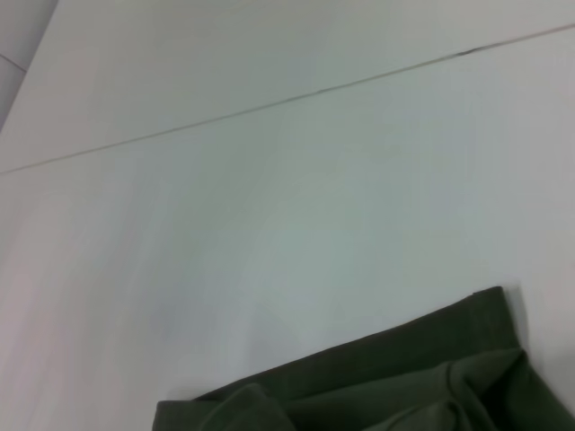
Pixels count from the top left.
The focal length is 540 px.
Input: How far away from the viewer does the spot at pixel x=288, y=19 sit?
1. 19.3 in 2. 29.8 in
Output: 1.
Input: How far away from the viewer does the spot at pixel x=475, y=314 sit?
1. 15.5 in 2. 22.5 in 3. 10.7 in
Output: 3.
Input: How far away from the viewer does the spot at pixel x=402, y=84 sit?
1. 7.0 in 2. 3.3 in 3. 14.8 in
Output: 3.
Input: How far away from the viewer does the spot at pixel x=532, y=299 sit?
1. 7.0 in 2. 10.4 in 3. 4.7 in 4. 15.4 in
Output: 2.
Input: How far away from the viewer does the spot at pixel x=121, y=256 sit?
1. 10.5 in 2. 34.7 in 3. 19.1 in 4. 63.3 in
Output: 3.
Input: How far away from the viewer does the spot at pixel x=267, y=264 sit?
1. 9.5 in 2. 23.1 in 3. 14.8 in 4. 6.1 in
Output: 3.
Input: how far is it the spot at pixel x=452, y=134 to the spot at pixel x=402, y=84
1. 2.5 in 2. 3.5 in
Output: 1.
